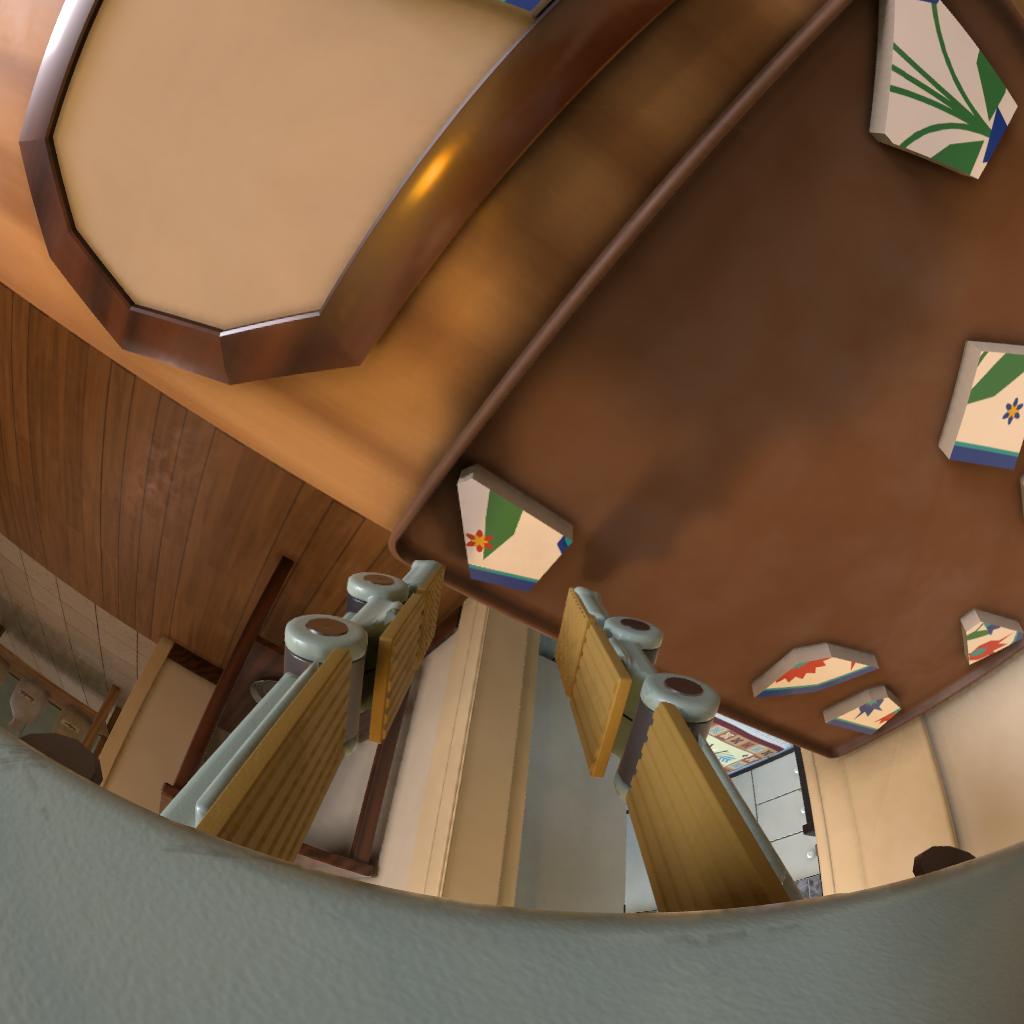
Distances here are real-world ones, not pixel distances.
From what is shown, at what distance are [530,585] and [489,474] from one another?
6.1 cm

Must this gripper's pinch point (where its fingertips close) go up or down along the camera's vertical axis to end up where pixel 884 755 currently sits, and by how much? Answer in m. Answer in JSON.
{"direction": "down", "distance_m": 0.166}

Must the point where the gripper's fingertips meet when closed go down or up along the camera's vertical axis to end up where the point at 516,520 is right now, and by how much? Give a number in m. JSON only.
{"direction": "up", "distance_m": 0.042}

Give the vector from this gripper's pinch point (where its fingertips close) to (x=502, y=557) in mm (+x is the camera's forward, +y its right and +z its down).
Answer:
(41, 0, -25)

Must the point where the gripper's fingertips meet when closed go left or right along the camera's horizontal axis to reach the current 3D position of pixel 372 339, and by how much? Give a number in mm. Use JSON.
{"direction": "left", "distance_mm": 45}

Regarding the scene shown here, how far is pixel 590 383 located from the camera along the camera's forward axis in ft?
0.620

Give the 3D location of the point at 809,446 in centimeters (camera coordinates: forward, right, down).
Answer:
(19.4, 12.5, -2.7)

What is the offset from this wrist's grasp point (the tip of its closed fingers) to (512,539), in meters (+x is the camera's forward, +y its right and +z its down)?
(0.033, 0.005, -0.033)

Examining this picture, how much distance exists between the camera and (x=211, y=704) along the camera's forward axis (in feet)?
3.374

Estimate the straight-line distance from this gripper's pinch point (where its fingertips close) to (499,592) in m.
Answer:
0.073

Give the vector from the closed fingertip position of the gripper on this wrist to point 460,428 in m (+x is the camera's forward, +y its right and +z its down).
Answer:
(0.017, -0.017, -0.080)

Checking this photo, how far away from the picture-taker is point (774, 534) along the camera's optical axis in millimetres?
226

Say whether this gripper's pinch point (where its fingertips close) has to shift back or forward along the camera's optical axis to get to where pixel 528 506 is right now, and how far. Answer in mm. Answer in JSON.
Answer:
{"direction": "forward", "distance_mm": 26}

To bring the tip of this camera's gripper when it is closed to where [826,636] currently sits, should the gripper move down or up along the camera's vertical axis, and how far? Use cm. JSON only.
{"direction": "down", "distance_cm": 3.1}

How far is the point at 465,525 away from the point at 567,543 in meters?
0.045

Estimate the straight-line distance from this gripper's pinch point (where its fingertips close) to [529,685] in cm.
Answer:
111.3

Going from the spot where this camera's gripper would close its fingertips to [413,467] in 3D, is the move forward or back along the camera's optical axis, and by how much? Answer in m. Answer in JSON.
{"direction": "forward", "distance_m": 0.033}

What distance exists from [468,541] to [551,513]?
39 mm

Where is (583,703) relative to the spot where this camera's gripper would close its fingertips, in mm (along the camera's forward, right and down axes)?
(-38, 27, 16)

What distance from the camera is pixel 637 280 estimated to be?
0.161 meters
